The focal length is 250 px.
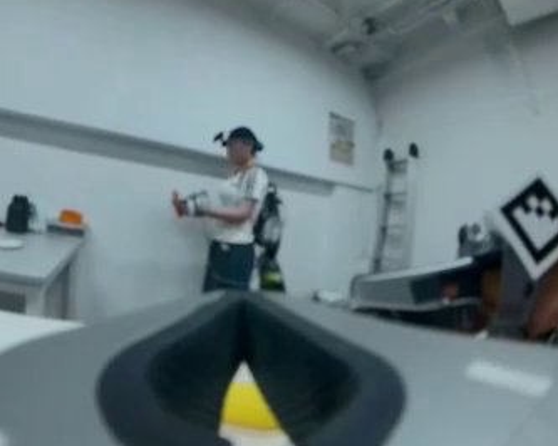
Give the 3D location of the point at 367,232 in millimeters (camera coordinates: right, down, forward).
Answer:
(1162, 140, 3326)

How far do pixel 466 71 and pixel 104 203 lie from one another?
147.38 inches

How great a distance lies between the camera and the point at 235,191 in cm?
148.3

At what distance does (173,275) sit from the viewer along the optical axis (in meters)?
1.885

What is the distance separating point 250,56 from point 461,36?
98.65 inches

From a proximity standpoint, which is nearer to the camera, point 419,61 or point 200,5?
point 200,5

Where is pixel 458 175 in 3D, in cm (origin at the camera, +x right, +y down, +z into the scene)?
(193.8, -43.0, 245.0)

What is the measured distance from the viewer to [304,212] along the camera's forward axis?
2.648 metres

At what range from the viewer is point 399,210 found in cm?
301.8

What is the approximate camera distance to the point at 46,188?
1.267 meters

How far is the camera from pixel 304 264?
8.916 ft

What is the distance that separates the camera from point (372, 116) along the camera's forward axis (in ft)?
10.642

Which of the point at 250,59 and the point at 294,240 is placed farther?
the point at 294,240

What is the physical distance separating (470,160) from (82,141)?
352.3 cm

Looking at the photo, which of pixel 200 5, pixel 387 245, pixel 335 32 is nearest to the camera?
pixel 200 5

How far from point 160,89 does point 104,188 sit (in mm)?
866

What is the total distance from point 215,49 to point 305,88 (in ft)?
3.556

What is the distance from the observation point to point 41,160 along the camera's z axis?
47.96 inches

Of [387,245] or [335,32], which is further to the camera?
[387,245]

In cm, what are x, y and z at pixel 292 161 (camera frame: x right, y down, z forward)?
(13.9, -59.3, 242.5)

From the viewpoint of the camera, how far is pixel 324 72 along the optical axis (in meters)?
2.649

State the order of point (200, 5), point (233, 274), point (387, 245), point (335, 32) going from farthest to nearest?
point (387, 245) > point (335, 32) > point (200, 5) > point (233, 274)

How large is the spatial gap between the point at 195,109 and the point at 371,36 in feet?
7.196
